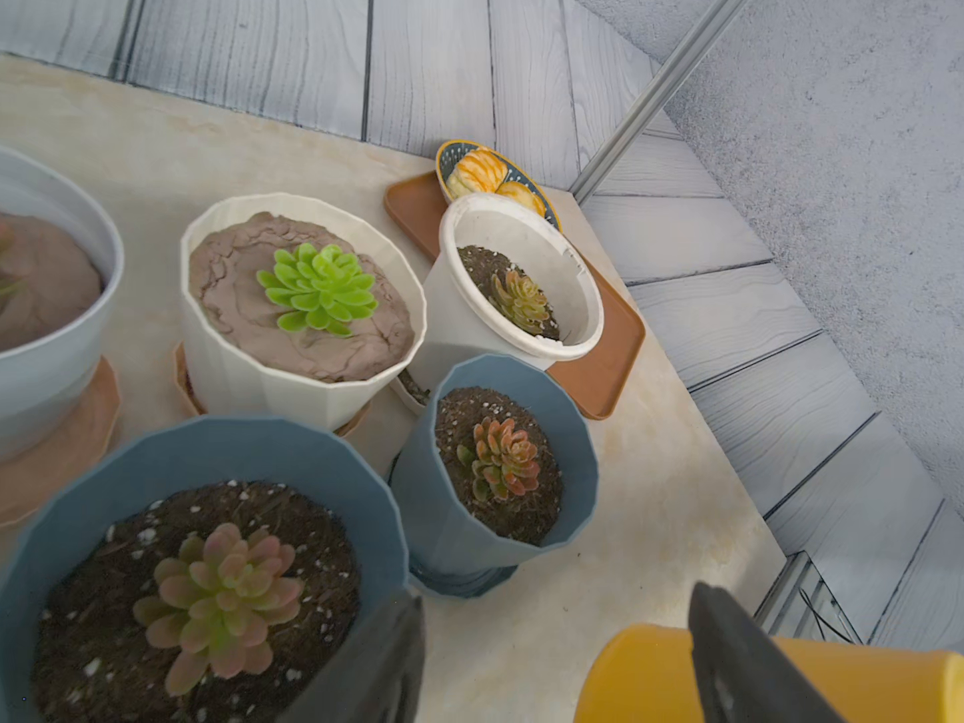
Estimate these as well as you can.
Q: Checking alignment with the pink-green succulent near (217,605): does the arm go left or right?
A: My answer: left.
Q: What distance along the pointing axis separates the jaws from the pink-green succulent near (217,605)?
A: Still 6.7 centimeters.
